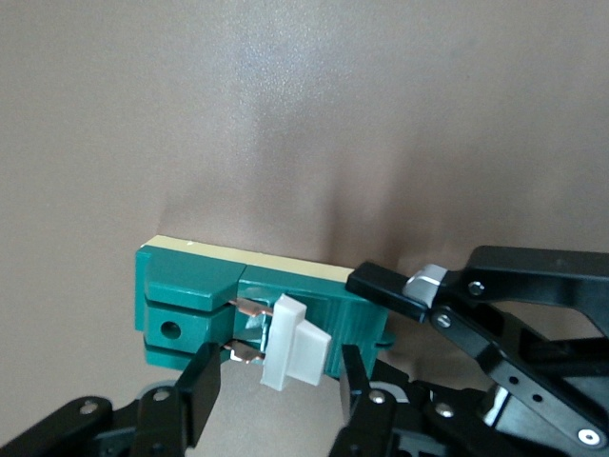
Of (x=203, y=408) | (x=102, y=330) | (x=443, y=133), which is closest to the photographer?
(x=203, y=408)

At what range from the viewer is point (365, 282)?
0.523ft

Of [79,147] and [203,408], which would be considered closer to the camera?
[203,408]

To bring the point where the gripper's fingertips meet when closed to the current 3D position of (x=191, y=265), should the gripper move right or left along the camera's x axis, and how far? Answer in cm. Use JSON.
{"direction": "left", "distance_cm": 4.1}

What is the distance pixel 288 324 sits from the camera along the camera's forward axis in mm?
148

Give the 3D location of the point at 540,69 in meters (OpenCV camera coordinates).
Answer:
(0.099, -0.069, 0.155)

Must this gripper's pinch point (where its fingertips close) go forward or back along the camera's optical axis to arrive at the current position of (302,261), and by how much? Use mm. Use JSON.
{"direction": "forward", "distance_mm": 22}

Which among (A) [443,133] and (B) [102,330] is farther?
(B) [102,330]

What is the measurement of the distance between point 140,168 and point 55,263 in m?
0.077

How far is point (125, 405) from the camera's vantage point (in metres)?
0.225

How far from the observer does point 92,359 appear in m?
0.218

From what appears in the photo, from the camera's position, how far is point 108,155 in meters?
0.183

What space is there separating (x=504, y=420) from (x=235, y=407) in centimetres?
14.4

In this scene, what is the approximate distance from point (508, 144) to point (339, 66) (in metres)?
0.084

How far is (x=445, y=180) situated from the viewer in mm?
172

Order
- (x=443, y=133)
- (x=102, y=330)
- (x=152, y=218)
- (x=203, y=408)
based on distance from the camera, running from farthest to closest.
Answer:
1. (x=102, y=330)
2. (x=152, y=218)
3. (x=443, y=133)
4. (x=203, y=408)

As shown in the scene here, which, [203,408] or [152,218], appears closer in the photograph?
[203,408]

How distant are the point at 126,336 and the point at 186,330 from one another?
82 millimetres

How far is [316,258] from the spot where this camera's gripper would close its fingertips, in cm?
5.4

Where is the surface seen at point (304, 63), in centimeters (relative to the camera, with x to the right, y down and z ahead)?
(-0.1, -7.4, 16.4)

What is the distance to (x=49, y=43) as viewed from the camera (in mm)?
171

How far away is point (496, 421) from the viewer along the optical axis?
146mm

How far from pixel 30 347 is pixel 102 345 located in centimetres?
4.6

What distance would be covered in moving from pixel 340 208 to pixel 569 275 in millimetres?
96

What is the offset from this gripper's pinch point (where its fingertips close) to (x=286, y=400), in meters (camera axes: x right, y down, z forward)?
(-0.001, 0.039, 0.049)

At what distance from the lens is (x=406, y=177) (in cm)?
17.3

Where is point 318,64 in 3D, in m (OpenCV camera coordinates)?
(0.005, -0.074, 0.163)
